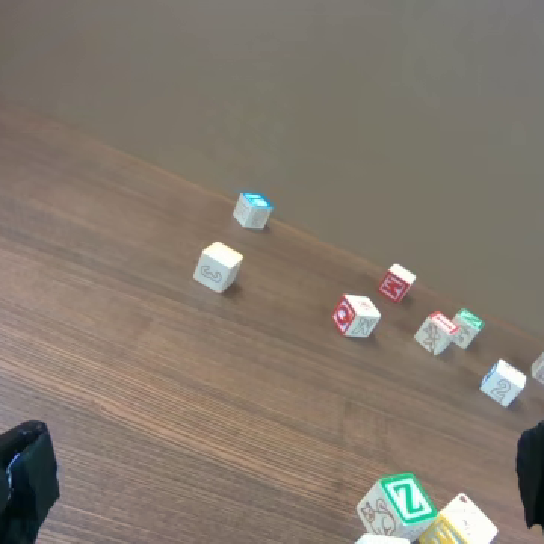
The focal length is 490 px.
Input: Which side of the cream cube @ (219, 265), left or right as the camera sees it, would you poke so that it slides closer to the green-and-white cube @ (396, 511)?
A) left
B) right
Output: A
Input: Which is horizontally closer to the image's right edge, the cream cube @ (219, 265) or the green-and-white cube @ (396, 511)?
A) the green-and-white cube
B) the cream cube
Output: A
